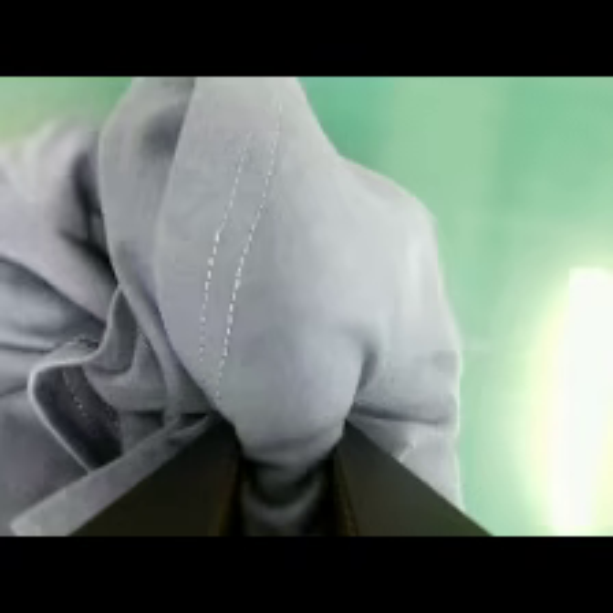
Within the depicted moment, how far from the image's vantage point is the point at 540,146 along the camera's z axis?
21.9 cm
